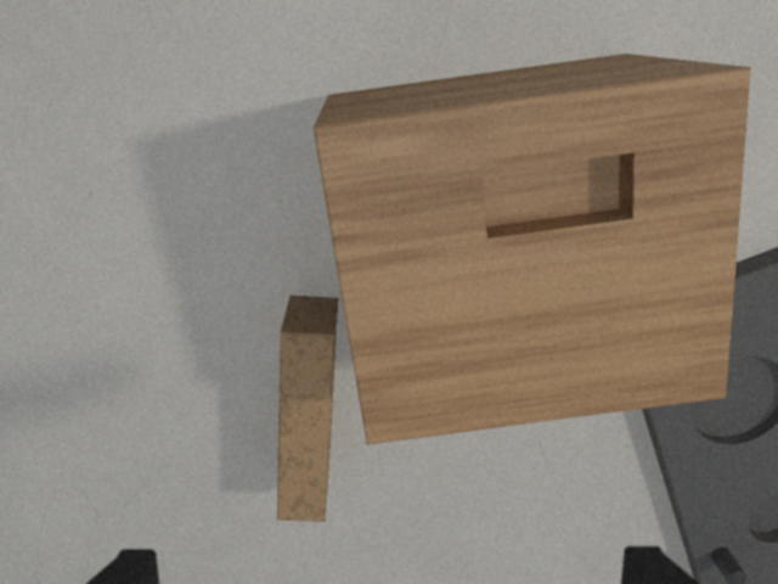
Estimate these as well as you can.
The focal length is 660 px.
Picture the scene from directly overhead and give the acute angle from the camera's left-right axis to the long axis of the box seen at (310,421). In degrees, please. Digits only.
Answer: 86
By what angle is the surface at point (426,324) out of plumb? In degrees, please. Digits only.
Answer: 90
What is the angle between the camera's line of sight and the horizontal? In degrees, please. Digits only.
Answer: 68
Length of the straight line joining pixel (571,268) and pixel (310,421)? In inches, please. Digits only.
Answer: 4.1
